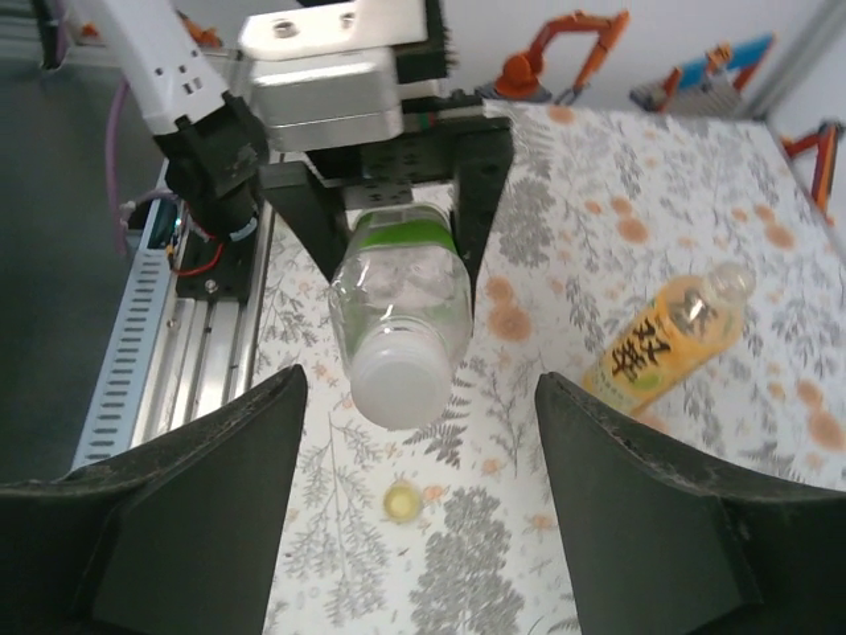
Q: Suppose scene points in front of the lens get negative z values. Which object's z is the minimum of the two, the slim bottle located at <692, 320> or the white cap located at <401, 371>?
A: the slim bottle
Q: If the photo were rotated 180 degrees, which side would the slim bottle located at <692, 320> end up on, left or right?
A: left
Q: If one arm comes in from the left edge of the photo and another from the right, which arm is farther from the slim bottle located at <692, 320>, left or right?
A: left
